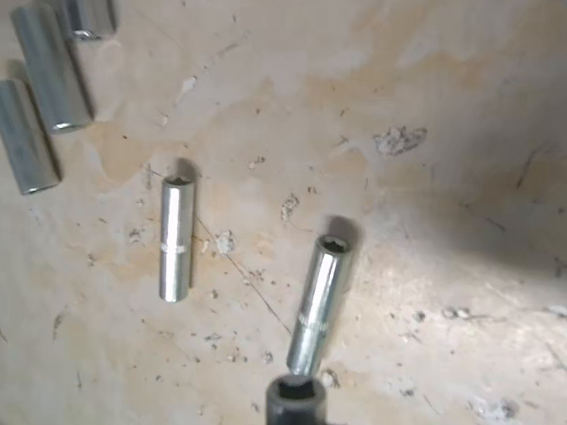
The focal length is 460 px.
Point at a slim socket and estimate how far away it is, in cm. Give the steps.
Location: (177, 187)
Edge pixels: (175, 301), (179, 175)
Apparent size = √((179 − 175)² + (301 − 175)²) = 126 px
Actual size ≈ 5.0 cm
Depth = focal length × actual size / apparent size = 460 × 5.0 / 126 = 18.3 cm
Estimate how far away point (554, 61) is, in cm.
10.9
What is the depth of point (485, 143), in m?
0.120
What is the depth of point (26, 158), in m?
0.215
